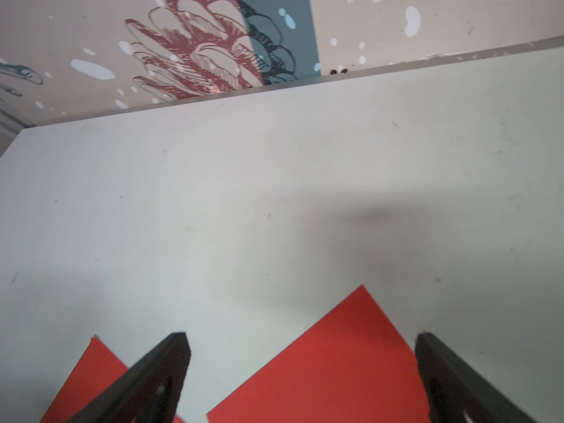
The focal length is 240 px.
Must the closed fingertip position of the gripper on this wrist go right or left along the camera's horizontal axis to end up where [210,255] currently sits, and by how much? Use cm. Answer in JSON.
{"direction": "left", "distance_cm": 7.6}

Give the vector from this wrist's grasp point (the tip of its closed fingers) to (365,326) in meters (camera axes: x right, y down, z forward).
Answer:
(0.053, 0.028, 0.073)

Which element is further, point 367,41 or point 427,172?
point 367,41

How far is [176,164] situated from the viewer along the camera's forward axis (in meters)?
0.311

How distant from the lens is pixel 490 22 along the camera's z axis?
0.798 ft

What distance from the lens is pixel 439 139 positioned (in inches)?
8.24

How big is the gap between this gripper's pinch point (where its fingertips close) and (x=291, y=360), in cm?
9.6

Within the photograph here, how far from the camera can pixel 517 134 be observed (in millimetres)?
188

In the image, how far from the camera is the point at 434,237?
0.582 ft

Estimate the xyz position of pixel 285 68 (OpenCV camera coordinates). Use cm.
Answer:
(0.6, -18.9, 33.6)

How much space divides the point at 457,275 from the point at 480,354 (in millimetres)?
47

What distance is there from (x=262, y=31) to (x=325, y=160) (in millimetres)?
195

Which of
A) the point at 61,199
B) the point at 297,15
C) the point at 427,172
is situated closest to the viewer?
the point at 427,172

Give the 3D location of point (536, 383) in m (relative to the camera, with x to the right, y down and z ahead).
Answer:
(0.148, 0.093, 0.128)

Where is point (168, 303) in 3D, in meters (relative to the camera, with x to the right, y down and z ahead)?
(-0.104, 0.080, 0.229)

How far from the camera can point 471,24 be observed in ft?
0.817

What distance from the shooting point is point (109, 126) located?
40.1 centimetres

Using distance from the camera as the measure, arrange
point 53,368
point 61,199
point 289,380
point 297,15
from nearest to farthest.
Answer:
1. point 289,380
2. point 53,368
3. point 297,15
4. point 61,199

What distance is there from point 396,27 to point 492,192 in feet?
0.700

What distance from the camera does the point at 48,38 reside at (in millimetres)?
376

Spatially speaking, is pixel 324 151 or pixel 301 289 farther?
pixel 324 151

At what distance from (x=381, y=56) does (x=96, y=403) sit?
0.369 metres

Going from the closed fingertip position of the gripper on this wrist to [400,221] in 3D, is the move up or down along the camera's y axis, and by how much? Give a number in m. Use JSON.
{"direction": "up", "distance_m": 0.042}

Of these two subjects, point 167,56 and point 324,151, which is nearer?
point 324,151

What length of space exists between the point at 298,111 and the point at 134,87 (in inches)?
12.34

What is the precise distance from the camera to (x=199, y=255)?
9.50 inches

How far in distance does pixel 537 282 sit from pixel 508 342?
1.70 inches
